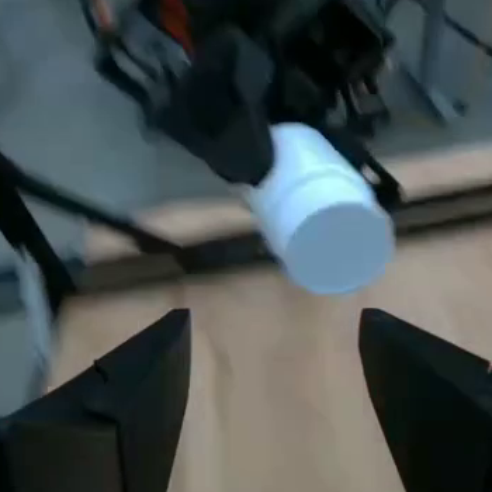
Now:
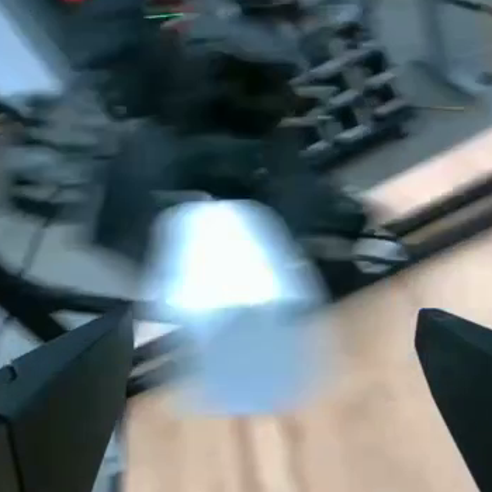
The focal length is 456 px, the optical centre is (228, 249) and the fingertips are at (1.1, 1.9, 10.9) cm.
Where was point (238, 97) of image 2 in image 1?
[319, 44]
